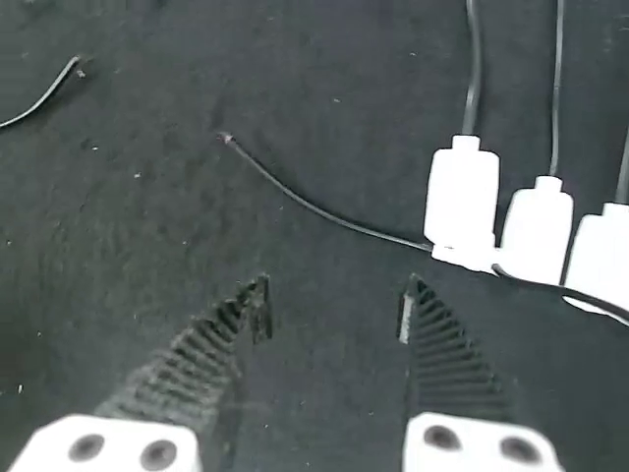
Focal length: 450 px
(1) If only the left half of the picture were kept, would the white plug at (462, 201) be cropped out?
Solution: Yes.
(2) I want a half-size crop that includes the white plug. Which half do I discard, right or left?
Solution: Left.
(3) Should someone behind the camera, looking the same way, grab the white socket block at (538, 223) with their left or right hand if they want to reach across their body?
Solution: Left.
(4) Which way should I slide the crop box to centre the white socket block at (538, 223), left or right?
Solution: Right.
